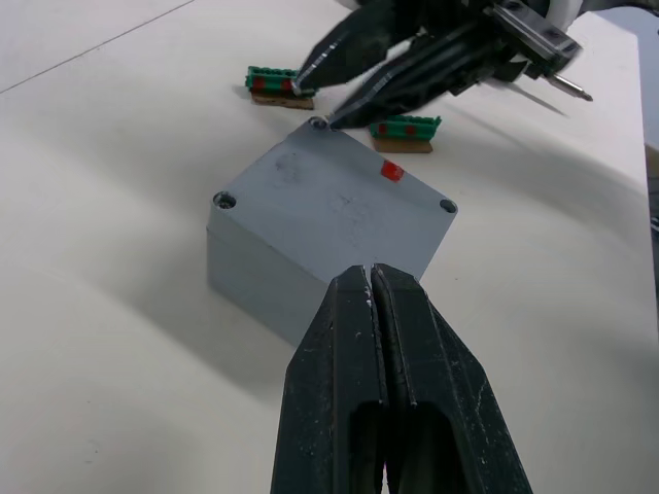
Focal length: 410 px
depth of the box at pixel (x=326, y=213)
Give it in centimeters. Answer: 13.9 cm
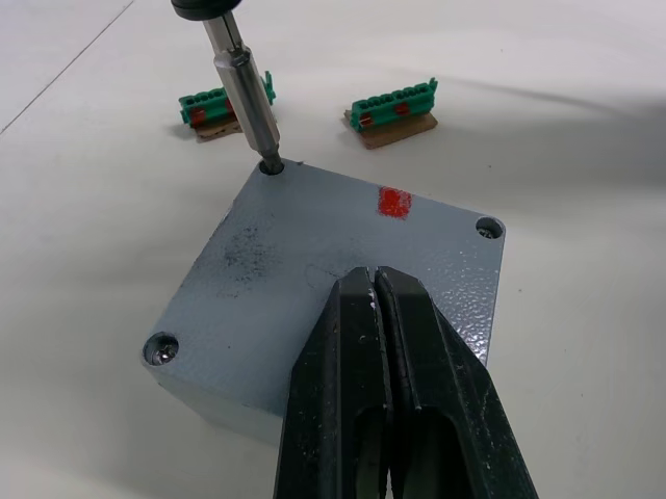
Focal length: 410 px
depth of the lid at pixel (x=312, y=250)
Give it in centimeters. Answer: 10.3 cm
